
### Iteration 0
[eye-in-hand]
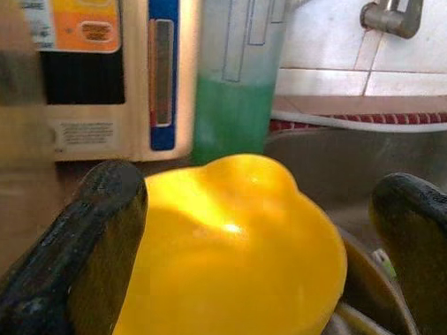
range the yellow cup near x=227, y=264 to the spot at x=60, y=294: 140 millimeters
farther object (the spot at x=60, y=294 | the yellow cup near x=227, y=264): the yellow cup near x=227, y=264
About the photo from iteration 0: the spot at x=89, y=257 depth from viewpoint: 65 millimeters
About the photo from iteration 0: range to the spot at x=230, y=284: 184 millimeters

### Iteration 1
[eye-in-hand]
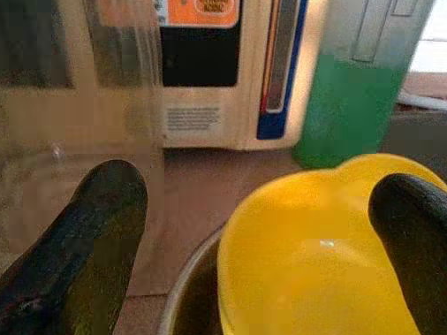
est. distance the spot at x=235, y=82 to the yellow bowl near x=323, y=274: 110 millimeters
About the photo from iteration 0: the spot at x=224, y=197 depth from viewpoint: 202 millimeters
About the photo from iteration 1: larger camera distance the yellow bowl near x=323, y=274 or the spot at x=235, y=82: the spot at x=235, y=82
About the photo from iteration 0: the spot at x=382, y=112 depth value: 473 millimeters
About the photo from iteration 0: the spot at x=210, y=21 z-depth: 219 millimeters
